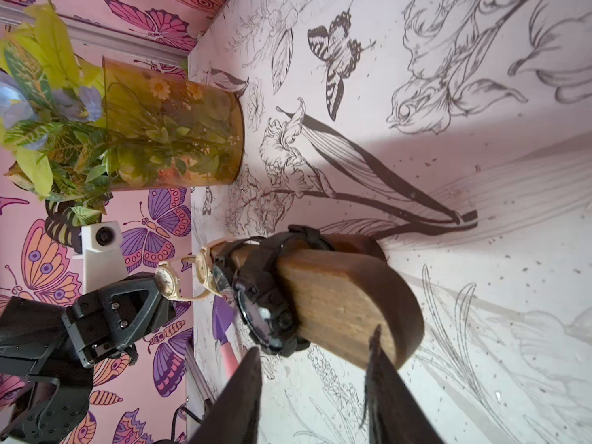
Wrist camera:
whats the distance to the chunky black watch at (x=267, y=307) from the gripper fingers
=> 6.6 cm
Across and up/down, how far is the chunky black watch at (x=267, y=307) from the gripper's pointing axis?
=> left 2.7 cm and down 2.9 cm
